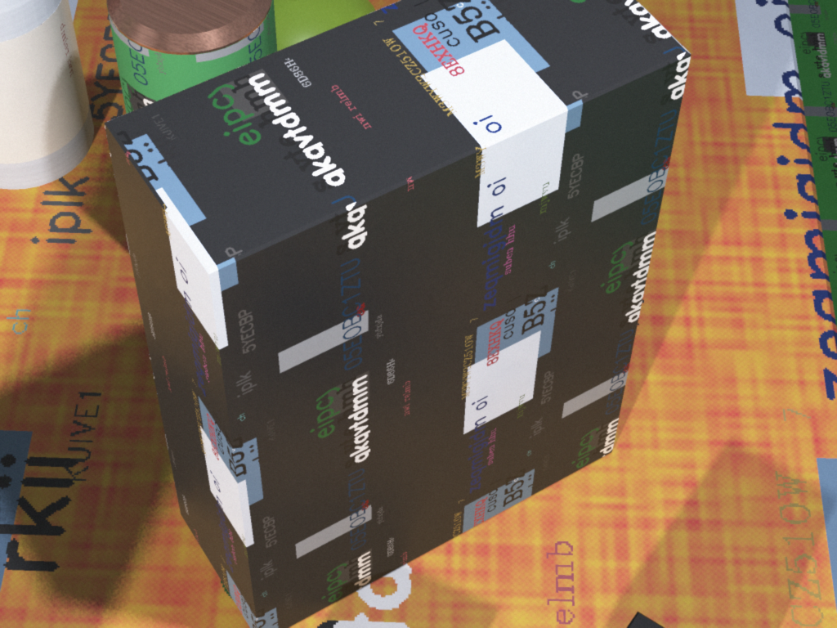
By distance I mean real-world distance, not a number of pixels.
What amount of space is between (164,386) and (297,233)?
117 mm

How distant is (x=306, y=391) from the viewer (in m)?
0.447

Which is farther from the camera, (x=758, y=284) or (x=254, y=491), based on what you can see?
(x=758, y=284)

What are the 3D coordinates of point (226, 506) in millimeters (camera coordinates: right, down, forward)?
(-56, 56, 490)

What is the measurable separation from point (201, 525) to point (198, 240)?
173 millimetres

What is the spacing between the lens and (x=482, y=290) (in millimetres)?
460

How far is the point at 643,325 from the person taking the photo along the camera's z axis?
2.038ft

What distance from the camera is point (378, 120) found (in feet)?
1.366

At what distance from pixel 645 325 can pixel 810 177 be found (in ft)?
0.340

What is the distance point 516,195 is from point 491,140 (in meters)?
0.026

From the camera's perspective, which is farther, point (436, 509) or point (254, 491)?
point (436, 509)

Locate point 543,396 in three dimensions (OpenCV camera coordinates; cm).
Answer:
(4.0, 2.6, 52.7)

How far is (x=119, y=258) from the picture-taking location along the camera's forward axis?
63.7 centimetres

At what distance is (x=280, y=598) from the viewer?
52.6 centimetres

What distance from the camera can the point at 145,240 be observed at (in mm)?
432

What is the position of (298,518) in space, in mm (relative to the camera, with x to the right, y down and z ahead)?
(-35, 61, 495)

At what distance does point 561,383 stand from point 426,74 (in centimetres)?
13.8

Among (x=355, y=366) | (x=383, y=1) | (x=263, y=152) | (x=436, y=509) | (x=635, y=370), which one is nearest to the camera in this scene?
(x=263, y=152)

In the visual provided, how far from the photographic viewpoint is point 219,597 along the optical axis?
55.1 centimetres

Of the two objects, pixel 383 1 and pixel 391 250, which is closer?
pixel 391 250

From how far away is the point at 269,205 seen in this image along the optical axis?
0.399 meters

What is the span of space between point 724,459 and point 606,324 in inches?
3.89

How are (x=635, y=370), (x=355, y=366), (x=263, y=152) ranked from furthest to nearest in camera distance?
(x=635, y=370) → (x=355, y=366) → (x=263, y=152)
